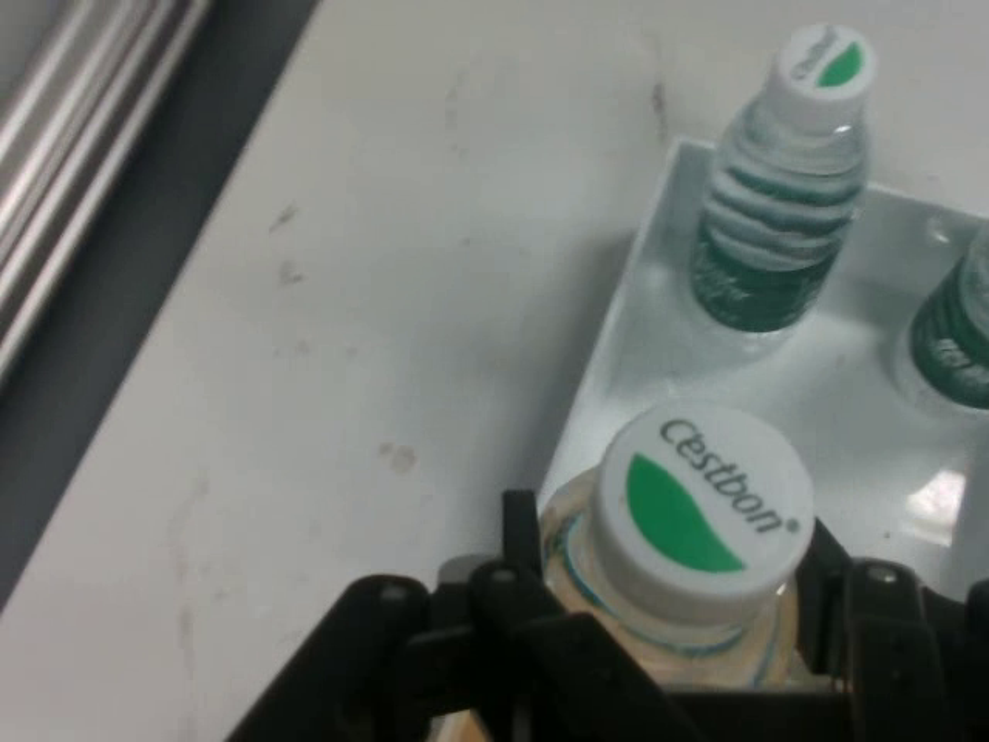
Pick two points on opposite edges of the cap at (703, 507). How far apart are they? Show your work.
Physical span ≈ 3.7 cm
Edge pixels: (677, 622), (727, 409)
Span in pixels = √((727 - 677)² + (622 - 409)²) = 219 px
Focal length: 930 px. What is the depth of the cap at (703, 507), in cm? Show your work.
Distance = focal length × physical span / span in pixels = 930 × 3.7 / 219 = 15.7 cm
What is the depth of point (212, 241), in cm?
53.3
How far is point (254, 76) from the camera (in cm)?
68.4
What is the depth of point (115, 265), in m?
0.643
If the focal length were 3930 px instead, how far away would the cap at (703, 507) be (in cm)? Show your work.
Distance = focal length × physical span / span in pixels = 3930 × 3.7 / 219 = 66.4 cm
